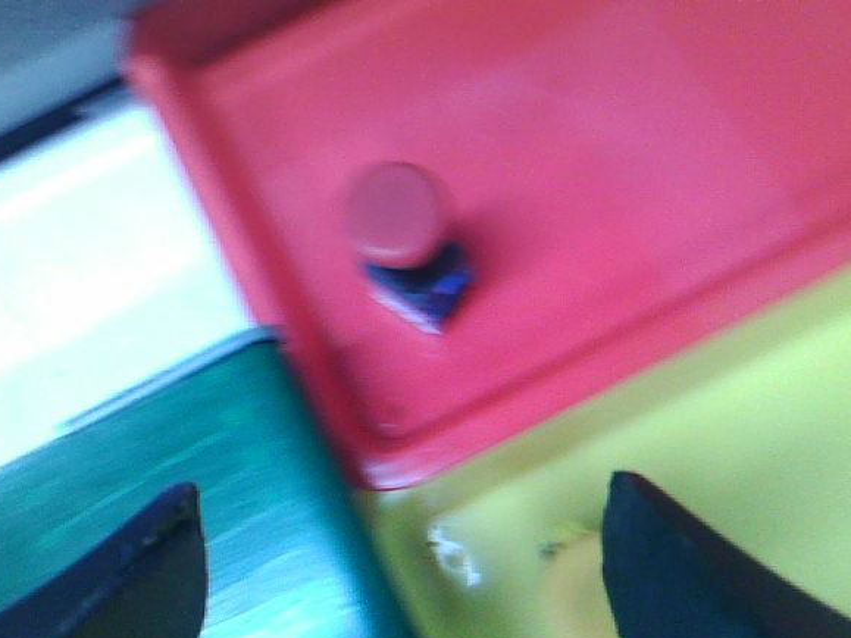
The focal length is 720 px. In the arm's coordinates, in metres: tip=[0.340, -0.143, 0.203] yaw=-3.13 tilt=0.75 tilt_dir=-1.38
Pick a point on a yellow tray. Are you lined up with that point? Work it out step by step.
Yellow tray: at (751, 425)
Spot straight below the gripper: (491, 584)
Gap right in the image ≈ 0.104 m
Gap up in the image ≈ 0.056 m
Image right, in the arm's axes = (cos(yaw), sin(yaw)) = (cos(-3.13), sin(-3.13)) = (-1.000, -0.012)
Image up, in the arm's axes = (-sin(yaw), cos(yaw)) = (0.012, -1.000)
Move = gap right × image right + gap up × image up = 0.104 × (-1.000, -0.012) + 0.056 × (0.012, -1.000) = (-0.103, -0.057) m
Target = tip + move = (0.340, -0.143) + (-0.103, -0.057) = (0.237, -0.200) m
Distance to move = √((-0.103)² + (-0.057)²) = 0.118 m
Lined up (within 0.02 m)? 0.118 ≥ 0.02, so no
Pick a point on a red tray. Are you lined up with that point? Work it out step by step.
Red tray: at (654, 165)
Spot straight below the gripper: (491, 584)
Gap right in the image ≈ 0.083 m
Gap up in the image ≈ 0.172 m
Image right, in the arm's axes = (cos(yaw), sin(yaw)) = (cos(-3.13), sin(-3.13)) = (-1.000, -0.012)
Image up, in the arm's axes = (-sin(yaw), cos(yaw)) = (0.012, -1.000)
Move = gap right × image right + gap up × image up = 0.083 × (-1.000, -0.012) + 0.172 × (0.012, -1.000) = (-0.081, -0.173) m
Target = tip + move = (0.340, -0.143) + (-0.081, -0.173) = (0.259, -0.316) m
Distance to move = √((-0.081)² + (-0.173)²) = 0.191 m
Lined up (within 0.02 m)? 0.191 ≥ 0.02, so no
